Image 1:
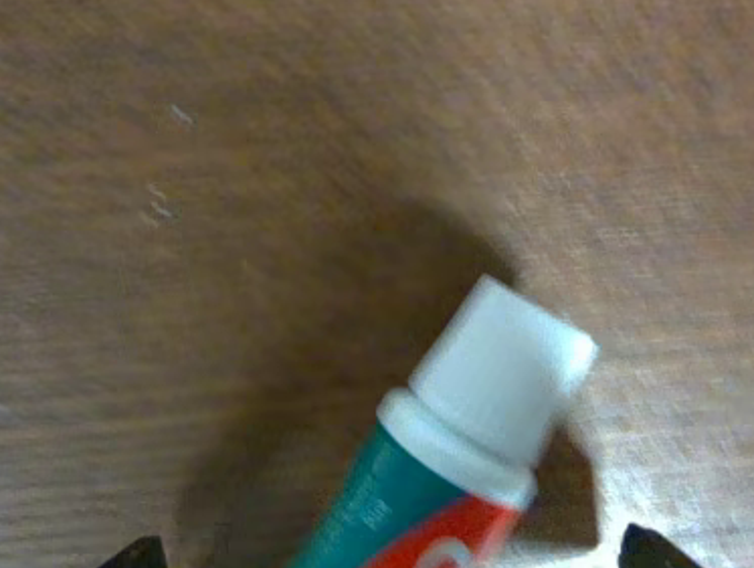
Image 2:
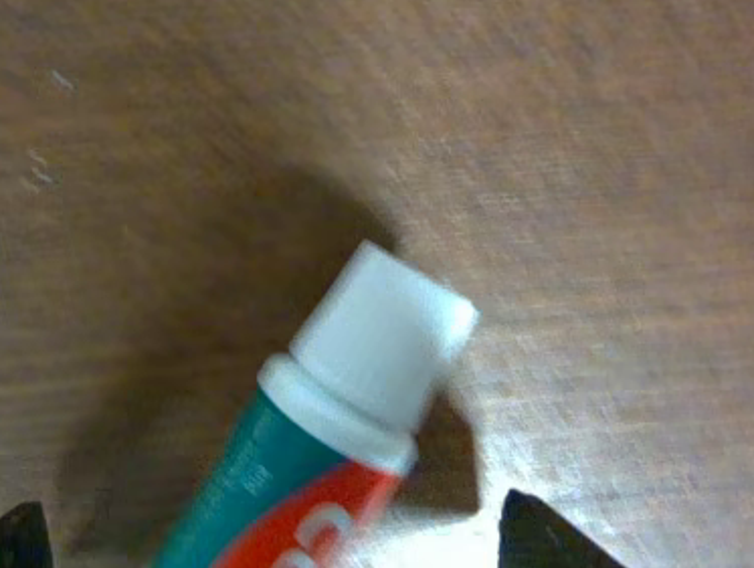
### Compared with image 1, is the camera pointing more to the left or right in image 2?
right

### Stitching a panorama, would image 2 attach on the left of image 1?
no

